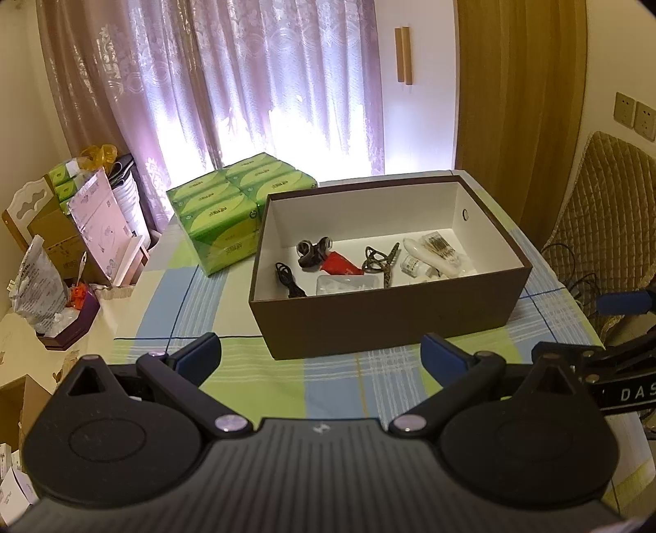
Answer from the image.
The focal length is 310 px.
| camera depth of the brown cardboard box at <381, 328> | 36.0 cm |
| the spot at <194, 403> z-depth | 6.5 cm |
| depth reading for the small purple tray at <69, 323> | 76.6 cm |
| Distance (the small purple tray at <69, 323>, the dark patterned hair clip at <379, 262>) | 102.5 cm |
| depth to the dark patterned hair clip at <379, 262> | 50.9 cm |
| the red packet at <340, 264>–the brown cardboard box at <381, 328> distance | 14.5 cm |
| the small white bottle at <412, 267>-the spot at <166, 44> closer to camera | The small white bottle at <412, 267> |
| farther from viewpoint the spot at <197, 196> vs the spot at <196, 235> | The spot at <197, 196> |
